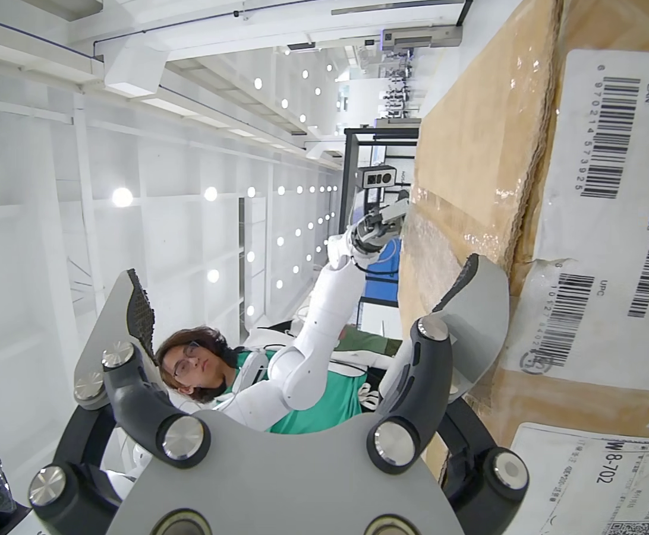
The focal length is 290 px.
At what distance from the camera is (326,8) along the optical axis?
3232 millimetres

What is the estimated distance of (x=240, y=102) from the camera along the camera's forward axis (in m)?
4.61

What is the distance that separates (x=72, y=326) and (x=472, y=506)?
165.75 inches

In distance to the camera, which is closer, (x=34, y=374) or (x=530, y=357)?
(x=530, y=357)

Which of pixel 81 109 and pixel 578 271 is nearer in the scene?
pixel 578 271

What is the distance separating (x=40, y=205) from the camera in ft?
8.61

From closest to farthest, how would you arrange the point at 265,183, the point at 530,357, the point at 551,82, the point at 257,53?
the point at 551,82, the point at 530,357, the point at 257,53, the point at 265,183

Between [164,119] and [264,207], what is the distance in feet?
7.59

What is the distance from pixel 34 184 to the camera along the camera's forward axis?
8.381ft

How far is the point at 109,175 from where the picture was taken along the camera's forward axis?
3.17 metres

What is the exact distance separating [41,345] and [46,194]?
5.316 ft

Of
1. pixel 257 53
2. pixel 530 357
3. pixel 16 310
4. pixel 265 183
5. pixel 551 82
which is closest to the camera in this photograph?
pixel 551 82

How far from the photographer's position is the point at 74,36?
2752mm

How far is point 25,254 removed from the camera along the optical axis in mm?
2570

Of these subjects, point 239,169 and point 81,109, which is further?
point 239,169

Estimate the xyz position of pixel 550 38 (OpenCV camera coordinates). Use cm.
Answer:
(6.2, -6.2, 7.2)

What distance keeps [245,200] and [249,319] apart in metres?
2.25

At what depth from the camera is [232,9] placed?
3.03 m

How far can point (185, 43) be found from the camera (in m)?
3.06

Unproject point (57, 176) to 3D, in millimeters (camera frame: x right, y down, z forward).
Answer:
(-2898, -973, 2728)

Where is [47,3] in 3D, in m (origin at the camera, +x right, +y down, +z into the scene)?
(-2.943, -2.808, 2.352)

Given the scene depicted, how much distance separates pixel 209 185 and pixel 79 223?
1907 mm
